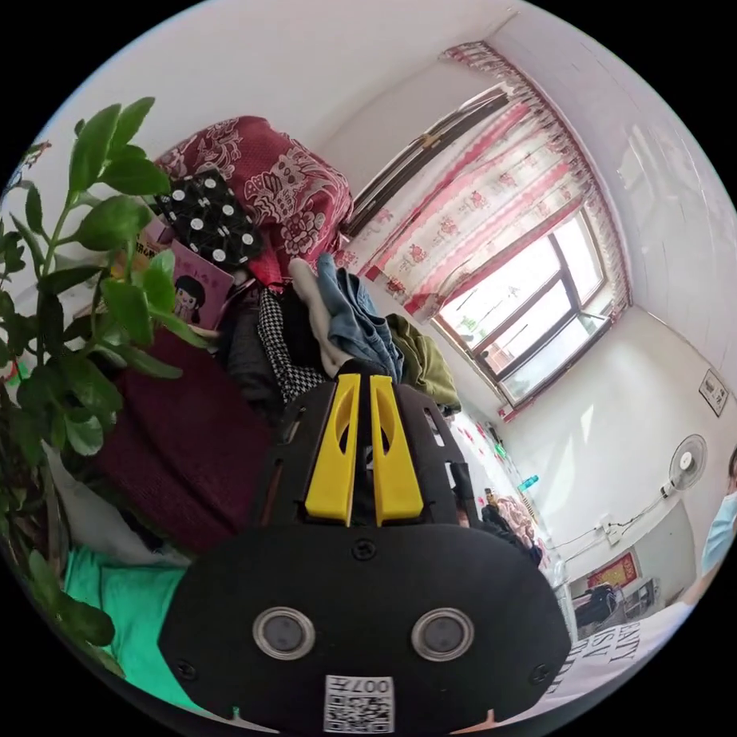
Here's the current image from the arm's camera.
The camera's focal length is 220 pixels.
Distance (point (536,394), point (532,497)) (m): 1.08
point (277,195) observed depth (m): 0.49
distant one of point (437,493), point (531,379): point (531,379)
farther one between point (303,517) and point (532,497): point (532,497)
point (536,394) depth (from camera) (m): 1.97
measured depth of point (471,354) (m): 2.09
point (531,379)–point (437,493) distance (m): 2.69
